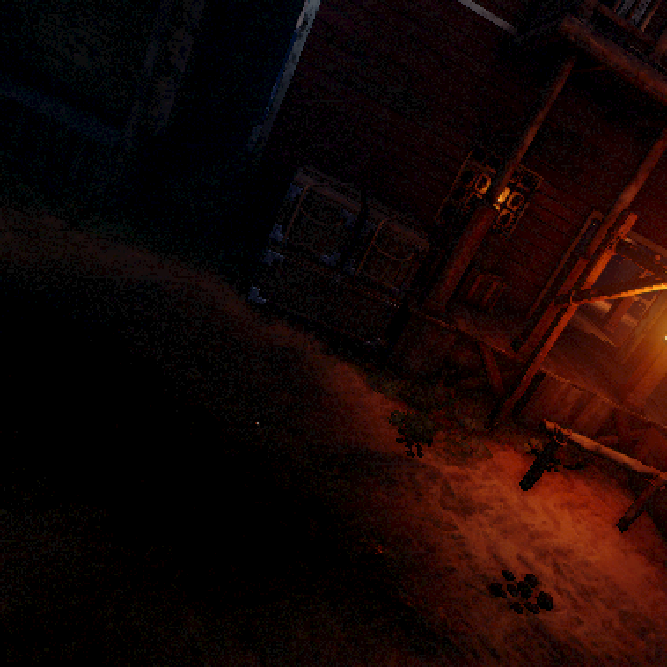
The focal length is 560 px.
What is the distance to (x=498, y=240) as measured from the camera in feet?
30.1

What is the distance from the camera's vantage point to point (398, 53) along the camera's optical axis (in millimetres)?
9394

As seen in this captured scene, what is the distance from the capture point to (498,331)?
29.2ft

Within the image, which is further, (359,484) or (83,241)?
(83,241)

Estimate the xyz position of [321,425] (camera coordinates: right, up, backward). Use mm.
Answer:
(-101, -1002, -6074)

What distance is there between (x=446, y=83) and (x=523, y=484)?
21.8 feet

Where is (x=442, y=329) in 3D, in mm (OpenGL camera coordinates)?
(1624, 37, -8081)

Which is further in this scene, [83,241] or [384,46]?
[384,46]

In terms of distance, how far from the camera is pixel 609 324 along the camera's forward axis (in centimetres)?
1434

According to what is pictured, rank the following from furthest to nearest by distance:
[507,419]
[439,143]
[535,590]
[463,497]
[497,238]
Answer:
[439,143] > [497,238] > [507,419] > [463,497] > [535,590]

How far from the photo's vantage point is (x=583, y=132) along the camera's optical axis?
962 centimetres

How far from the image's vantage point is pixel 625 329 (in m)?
16.0

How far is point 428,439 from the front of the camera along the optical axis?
6.69 meters

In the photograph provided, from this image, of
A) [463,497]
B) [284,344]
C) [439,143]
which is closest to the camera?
[463,497]

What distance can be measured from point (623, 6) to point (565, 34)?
377 centimetres

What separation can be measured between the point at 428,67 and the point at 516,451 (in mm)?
6335

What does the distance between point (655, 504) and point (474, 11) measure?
8062mm

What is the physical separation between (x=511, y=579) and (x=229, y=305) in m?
4.92

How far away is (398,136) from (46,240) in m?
5.74

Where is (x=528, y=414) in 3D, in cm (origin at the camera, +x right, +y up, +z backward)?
(307, -127, -842)

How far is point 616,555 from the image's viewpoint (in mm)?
6203

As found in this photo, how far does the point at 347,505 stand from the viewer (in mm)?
5035
